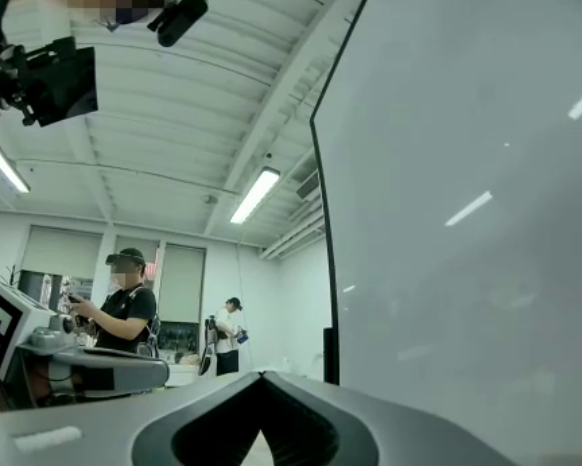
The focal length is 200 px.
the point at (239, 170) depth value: 2.10 m
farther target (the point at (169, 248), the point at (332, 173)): the point at (169, 248)
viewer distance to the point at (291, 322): 3.35 m
